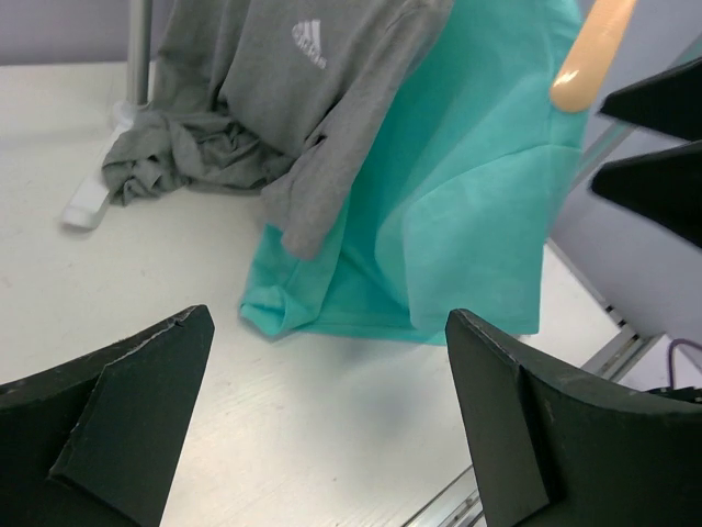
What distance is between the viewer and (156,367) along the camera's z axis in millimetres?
109

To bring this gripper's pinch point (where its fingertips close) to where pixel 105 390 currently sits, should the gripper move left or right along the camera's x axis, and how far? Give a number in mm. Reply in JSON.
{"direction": "left", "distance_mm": 43}

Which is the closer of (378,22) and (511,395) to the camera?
(511,395)

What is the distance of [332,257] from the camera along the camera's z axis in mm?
490

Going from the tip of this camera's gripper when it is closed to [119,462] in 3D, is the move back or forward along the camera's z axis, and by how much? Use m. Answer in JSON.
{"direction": "back", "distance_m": 0.058}

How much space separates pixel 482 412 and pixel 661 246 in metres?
0.731

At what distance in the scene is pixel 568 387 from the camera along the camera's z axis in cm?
7.9

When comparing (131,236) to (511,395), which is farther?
(131,236)

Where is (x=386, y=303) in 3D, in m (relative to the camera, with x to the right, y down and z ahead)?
(0.056, 0.046, 0.551)

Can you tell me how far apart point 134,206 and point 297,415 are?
0.305m

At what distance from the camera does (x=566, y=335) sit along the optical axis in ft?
2.092

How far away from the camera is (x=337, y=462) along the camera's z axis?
427 mm

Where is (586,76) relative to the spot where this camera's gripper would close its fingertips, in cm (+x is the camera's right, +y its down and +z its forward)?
(14.7, -12.8, 9.8)

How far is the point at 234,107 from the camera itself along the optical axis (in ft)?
1.882

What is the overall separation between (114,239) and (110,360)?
430mm

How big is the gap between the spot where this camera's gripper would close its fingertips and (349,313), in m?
0.377

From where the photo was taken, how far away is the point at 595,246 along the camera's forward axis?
2.453ft

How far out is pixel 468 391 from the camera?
0.406 ft

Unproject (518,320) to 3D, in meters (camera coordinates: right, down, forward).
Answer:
(0.135, 0.040, 0.329)

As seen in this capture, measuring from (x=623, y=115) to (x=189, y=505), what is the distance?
0.430 m

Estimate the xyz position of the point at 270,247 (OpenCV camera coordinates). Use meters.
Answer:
(-0.087, -0.024, 0.517)

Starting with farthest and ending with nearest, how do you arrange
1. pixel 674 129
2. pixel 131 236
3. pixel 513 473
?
pixel 131 236
pixel 674 129
pixel 513 473

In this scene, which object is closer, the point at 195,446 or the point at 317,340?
the point at 195,446

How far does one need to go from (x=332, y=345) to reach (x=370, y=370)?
0.052 m

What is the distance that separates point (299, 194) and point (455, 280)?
194 mm

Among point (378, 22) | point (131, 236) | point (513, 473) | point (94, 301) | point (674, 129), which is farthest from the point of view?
point (131, 236)

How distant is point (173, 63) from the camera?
0.610 m
